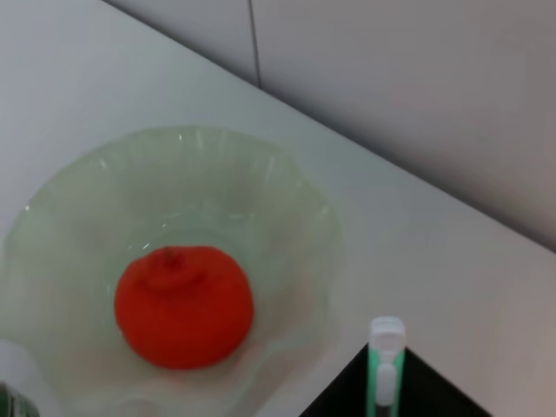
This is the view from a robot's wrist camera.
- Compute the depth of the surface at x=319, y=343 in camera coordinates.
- Somewhere near 35.2 cm.
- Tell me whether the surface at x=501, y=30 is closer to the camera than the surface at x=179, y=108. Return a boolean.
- True
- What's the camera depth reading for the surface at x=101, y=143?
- Estimated at 48.1 cm.
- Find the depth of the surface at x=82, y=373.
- About 34.7 cm.
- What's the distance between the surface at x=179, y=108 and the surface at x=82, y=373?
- It comes to 25.8 cm.
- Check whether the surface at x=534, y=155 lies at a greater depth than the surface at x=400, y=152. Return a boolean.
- False
